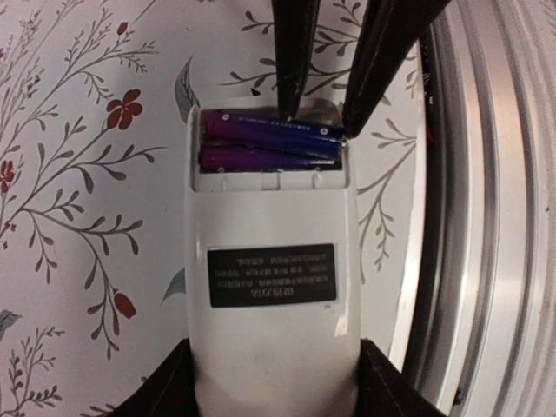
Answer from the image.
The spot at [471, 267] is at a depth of 10.2 cm.
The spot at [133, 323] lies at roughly 9.7 cm from the camera.
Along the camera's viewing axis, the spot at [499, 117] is 11.1 cm out.
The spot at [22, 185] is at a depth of 10.2 cm.
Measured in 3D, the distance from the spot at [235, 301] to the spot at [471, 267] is 9.4 cm.
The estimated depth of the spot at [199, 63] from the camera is 11.1 cm.
